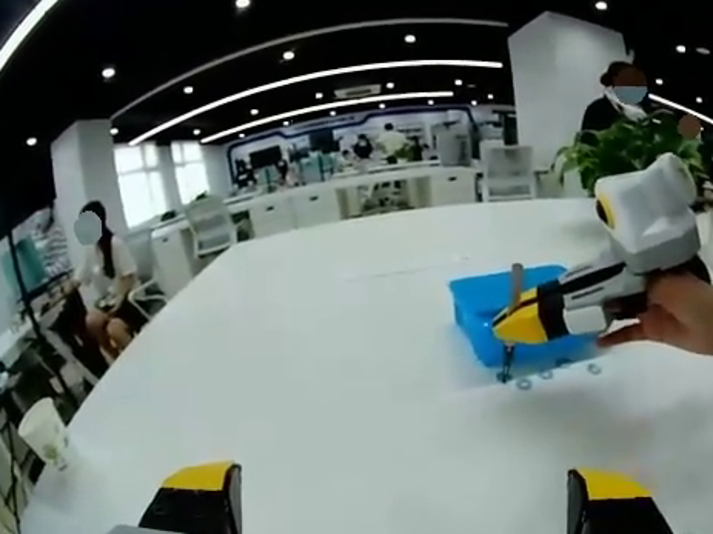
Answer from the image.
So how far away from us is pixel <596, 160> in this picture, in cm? 57.4 cm
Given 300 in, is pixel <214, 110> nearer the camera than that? yes
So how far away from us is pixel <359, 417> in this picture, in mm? 272 mm
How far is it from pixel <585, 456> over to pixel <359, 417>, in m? 0.200 m
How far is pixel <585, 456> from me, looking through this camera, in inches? 6.7 in
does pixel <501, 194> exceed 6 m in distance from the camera no
